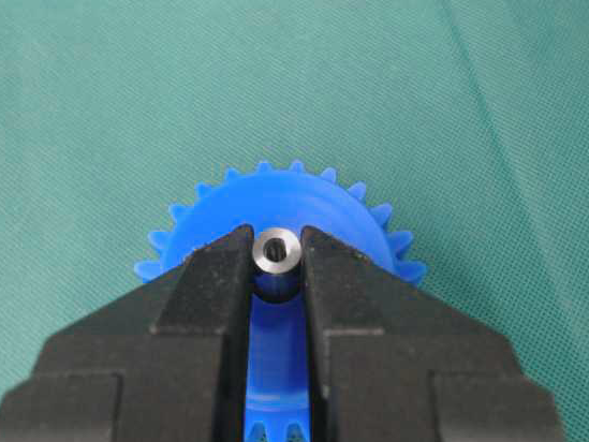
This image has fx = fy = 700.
- What's the depth of the silver shaft seen at column 278, row 248 in this frame in inches?
- 6.4 inches
- Tell me how far it is between the silver shaft seen at column 278, row 248 and the point at column 212, row 262. (Unit: inches)
- 1.3 inches
- How far apart are the point at column 111, row 27 and the point at column 461, row 172 in real space, point to point in inches?
- 5.3 inches
- What depth would a depth sensor at the camera report for the point at column 461, row 172 in inches?
- 9.0 inches
- Can you tell how far the point at column 530, row 362 is from the camera in inches?
- 8.0 inches
- Tell me how far into the scene the point at column 164, row 389 sits, measured from the camera. (Unit: inches)
- 3.3 inches
- Give me the range from the camera to the point at column 111, row 27. (Unit: inches)
- 9.9 inches
